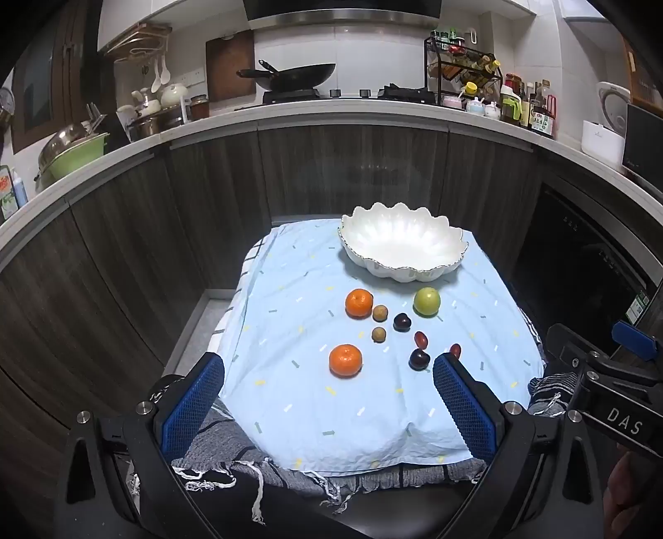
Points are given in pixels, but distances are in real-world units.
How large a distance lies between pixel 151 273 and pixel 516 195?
1.329 metres

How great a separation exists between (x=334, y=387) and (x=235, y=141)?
751 mm

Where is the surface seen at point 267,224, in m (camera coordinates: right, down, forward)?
(-0.219, -0.206, 0.879)

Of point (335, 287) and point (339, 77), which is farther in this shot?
point (339, 77)

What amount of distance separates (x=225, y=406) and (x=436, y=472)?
0.993 feet

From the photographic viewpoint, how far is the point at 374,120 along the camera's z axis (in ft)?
2.074

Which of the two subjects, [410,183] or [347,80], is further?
[347,80]

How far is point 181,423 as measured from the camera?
65 mm

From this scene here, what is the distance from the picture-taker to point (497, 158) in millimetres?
645

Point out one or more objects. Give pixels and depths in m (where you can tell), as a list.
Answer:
- wok [289, 76]: 0.694 m
- grey striped fringed blanket [232, 452]: 0.210 m
- white scalloped bowl [400, 245]: 0.595 m
- green fruit [427, 301]: 0.407 m
- spice rack [460, 66]
- light blue cloth [331, 398]: 0.315 m

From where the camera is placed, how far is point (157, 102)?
860 millimetres

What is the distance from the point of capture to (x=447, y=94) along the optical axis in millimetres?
785

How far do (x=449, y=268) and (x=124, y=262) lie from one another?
0.848 m

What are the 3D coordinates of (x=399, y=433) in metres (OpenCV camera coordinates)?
(0.087, 0.187, 0.266)

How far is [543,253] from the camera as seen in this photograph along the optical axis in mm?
680

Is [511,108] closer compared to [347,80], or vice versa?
[511,108]

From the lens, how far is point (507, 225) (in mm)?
800

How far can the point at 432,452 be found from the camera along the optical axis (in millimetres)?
256
